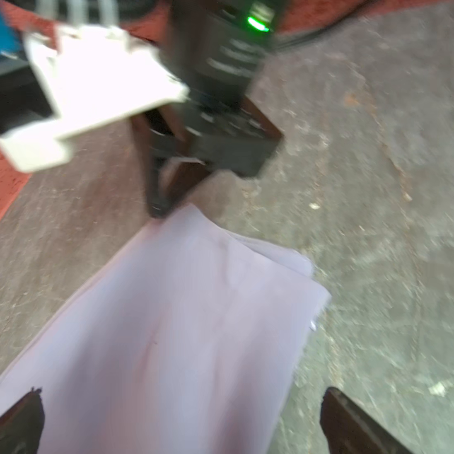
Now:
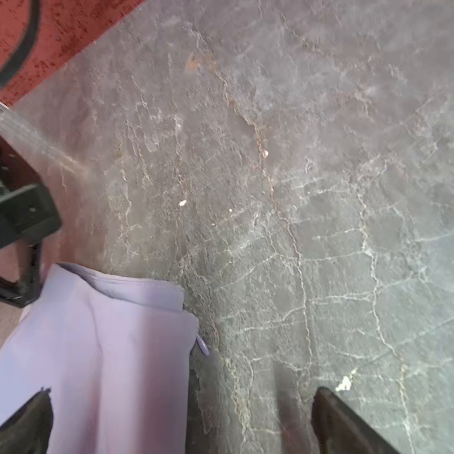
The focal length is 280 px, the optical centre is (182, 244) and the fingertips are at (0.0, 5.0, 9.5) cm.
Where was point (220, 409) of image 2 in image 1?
[315, 373]
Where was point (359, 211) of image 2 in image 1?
out of view
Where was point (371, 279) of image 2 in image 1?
out of view
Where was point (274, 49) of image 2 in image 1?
[436, 119]
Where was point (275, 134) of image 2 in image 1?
[420, 186]
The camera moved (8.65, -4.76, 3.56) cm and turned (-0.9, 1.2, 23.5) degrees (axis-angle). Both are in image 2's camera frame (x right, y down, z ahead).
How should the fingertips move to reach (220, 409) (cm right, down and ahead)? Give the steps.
Same point in image 1: (315, 373)
Lens distortion: small
Without the rotation = (315, 373) rotated by (0.9, -1.2, -23.5) degrees = (346, 305)
Shift in x = 346 − 220 = 126 px
Pixels from centre = 346 − 182 = 164 px
Depth = (focal length × move right − pixels from centre × move ahead) / shift = (280 × 8.65 − 164 × 3.56) / 126 = (2422 − 583.84) / 126 = 1838.16 / 126 = 14.6 cm
Right of the camera ≈ 2.0 cm
Down from the camera ≈ 8.1 cm
Offset = (right, down, depth) − fingertips = (2.0, 8.1, 14.6) − (0.0, 5.0, 9.5) = (2.0, 3.1, 5.1) cm
Would closing now pinch that exact spot? no
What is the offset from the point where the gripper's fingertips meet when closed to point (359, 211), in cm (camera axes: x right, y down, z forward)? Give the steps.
Same point in image 1: out of view, so can't triangulate
Depth by eye ≈ 14.3 cm
Right of the camera = (x − centre x) × depth / focal length = (359 − 182) × 14.3 / 280 = 9.0 cm
Down from the camera = (y − centre y) × depth / focal length = (211 − 244) × 14.3 / 280 = -1.7 cm
Offset = (right, down, depth) − fingertips = (9.0, -1.7, 14.3) − (0.0, 5.0, 9.5) = (9.0, -6.7, 4.8) cm
Would closing now pinch that exact spot? no
